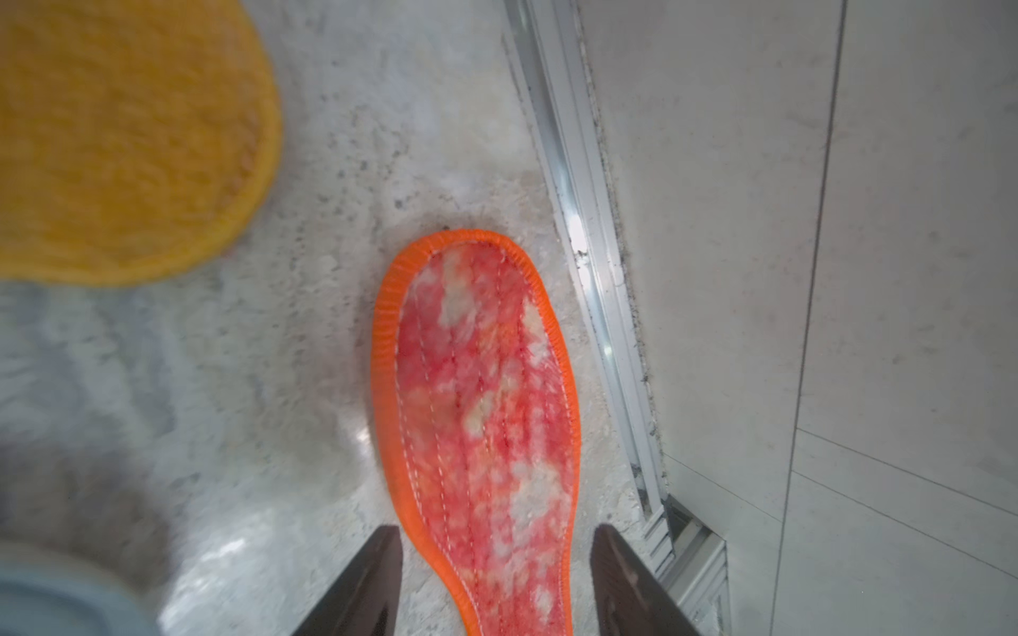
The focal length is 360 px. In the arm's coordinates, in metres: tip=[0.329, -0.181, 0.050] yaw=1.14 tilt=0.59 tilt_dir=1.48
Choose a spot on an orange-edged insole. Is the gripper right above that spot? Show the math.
Orange-edged insole: pixel (472, 374)
Where the gripper would land: (446, 474)
Error right in the picture: about 0.010 m
Error up in the picture: about 0.031 m
Picture right, in the arm's axes = (cos(yaw), sin(yaw)) = (cos(1.14), sin(1.14)) = (0.418, 0.909)
Picture up, in the arm's axes = (-sin(yaw), cos(yaw)) = (-0.909, 0.418)
Move = error right * picture right + error up * picture up = 0.010 * (0.418, 0.909) + 0.031 * (-0.909, 0.418) = (-0.024, 0.022) m
Goal = tip + move = (0.329, -0.181) + (-0.024, 0.022) = (0.305, -0.159) m
Distance to move = sqrt((-0.024)^2 + 0.022^2) = 0.033 m
Lined up (within 0.02 m)? 0.033 >= 0.02, so no
